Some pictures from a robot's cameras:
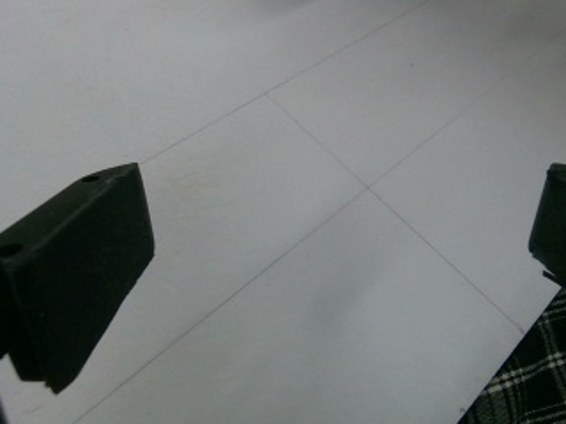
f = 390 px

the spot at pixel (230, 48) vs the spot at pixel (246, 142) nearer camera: the spot at pixel (246, 142)
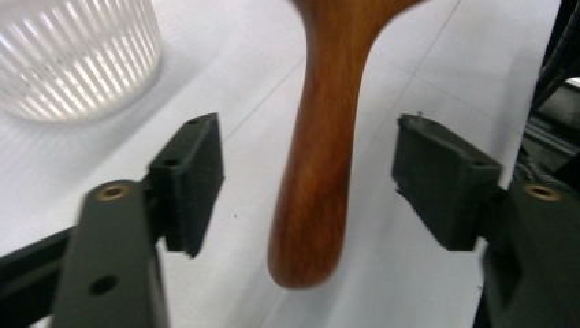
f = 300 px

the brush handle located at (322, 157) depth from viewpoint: 4.1 inches
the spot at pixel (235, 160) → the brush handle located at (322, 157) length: 4.7 inches
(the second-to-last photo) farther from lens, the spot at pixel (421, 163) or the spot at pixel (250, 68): the spot at pixel (250, 68)
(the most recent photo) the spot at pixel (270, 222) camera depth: 7.7 inches
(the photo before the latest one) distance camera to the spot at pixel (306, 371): 6.7 inches
